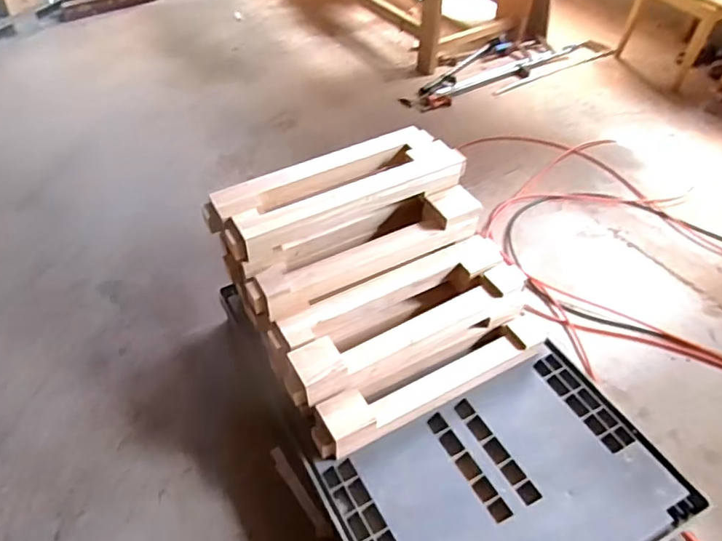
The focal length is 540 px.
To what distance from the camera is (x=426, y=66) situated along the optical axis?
2675 millimetres

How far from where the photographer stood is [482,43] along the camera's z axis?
2.70 metres

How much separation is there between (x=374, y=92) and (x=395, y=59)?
27.4 centimetres

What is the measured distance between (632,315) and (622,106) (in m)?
1.04

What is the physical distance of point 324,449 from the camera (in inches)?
50.35

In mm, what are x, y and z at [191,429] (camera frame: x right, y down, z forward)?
(-493, 462, 1516)

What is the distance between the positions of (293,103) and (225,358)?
1.48m

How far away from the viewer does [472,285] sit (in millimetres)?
1512

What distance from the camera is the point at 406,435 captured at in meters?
1.36

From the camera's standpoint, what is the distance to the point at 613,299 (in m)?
1.85

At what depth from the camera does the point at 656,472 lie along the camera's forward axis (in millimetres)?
1299

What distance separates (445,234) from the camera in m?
1.52

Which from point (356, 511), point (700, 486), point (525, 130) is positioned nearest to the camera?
point (356, 511)

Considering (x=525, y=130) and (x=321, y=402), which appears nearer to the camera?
(x=321, y=402)

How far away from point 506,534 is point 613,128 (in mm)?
1800

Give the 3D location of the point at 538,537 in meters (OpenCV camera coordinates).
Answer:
(0.390, 0.594, 1.218)

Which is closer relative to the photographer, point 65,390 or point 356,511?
point 356,511

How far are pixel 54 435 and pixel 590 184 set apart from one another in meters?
2.05

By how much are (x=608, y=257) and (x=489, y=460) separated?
959mm

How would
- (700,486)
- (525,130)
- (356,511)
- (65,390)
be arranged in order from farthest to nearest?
(525,130) → (65,390) → (700,486) → (356,511)

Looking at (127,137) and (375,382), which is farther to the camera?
(127,137)

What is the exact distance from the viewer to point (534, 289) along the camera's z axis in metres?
1.82

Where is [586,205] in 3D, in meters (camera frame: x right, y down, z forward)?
(0.830, -0.239, 2.083)
